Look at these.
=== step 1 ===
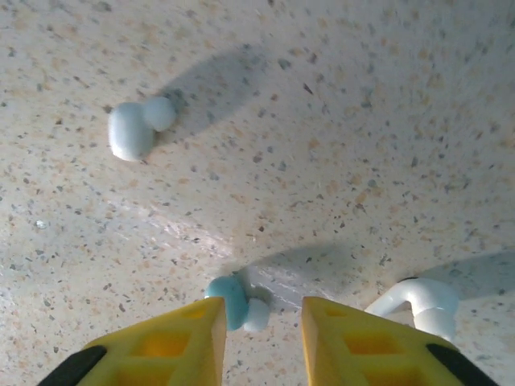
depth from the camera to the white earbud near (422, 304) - 106 mm
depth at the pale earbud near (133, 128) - 111 mm
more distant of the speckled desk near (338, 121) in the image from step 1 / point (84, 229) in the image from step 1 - point (84, 229) in the image from step 1
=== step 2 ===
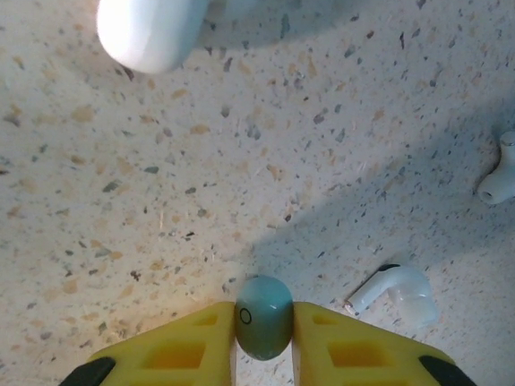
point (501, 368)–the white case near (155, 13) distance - 414 mm
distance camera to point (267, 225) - 91 mm
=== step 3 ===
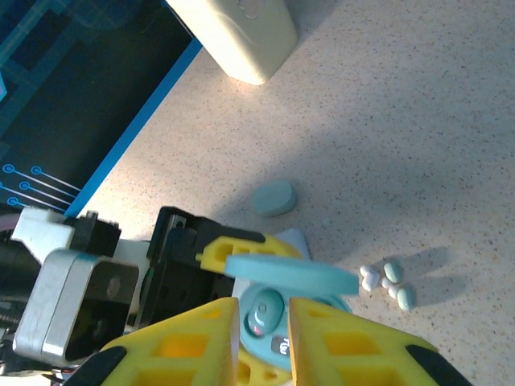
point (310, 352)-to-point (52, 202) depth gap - 599 mm
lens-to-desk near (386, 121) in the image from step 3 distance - 404 mm
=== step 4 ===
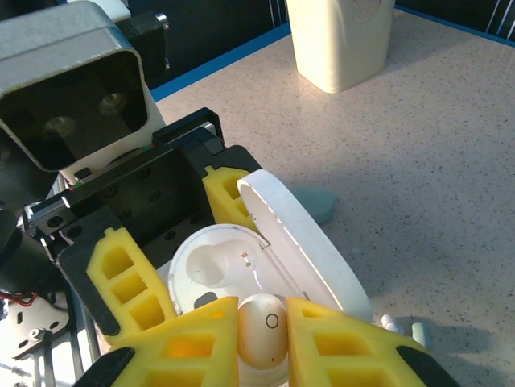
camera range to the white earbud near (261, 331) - 84 mm
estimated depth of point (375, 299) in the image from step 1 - 122 mm
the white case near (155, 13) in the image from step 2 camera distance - 47 mm
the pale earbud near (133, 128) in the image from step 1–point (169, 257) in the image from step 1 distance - 54 mm
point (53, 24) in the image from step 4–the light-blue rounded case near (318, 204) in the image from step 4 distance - 297 mm
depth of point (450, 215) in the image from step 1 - 111 mm
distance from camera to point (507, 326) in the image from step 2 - 269 mm
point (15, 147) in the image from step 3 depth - 573 mm
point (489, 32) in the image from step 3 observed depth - 388 mm
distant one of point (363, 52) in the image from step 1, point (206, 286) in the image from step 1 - point (206, 286) in the image from step 1
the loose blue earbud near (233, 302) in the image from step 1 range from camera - 119 mm
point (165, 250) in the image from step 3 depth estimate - 183 mm
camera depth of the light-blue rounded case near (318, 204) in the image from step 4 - 352 mm
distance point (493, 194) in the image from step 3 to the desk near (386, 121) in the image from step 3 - 148 mm
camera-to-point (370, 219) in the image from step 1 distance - 116 mm
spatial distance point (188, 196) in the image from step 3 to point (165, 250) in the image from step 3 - 336 mm
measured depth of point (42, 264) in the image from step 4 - 374 mm
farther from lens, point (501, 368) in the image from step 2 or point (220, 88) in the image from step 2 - point (501, 368) in the image from step 2
